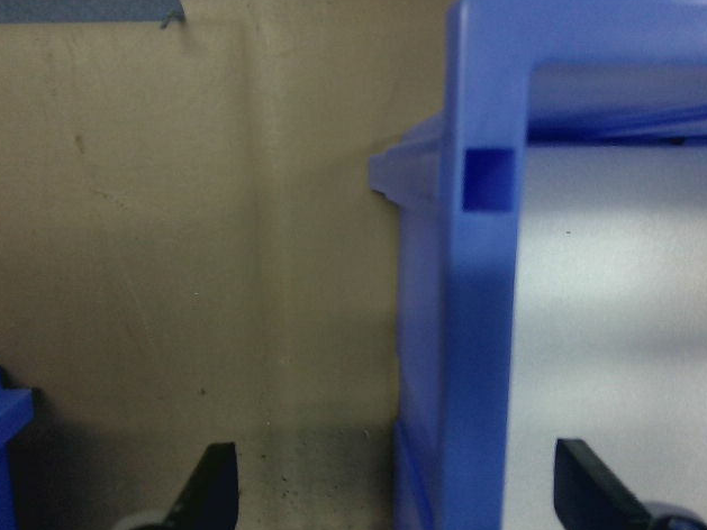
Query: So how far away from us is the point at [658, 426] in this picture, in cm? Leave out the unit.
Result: 21.7
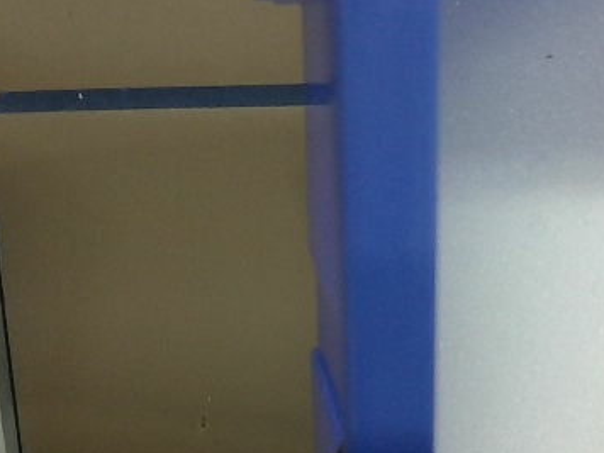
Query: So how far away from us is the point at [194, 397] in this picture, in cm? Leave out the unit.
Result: 39.0
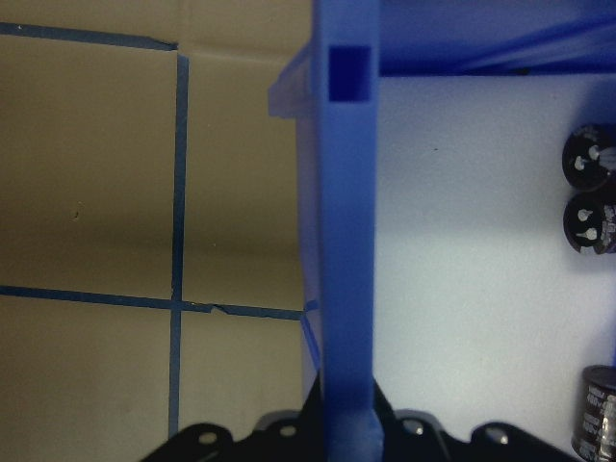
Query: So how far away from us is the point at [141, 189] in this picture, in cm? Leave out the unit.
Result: 41.2
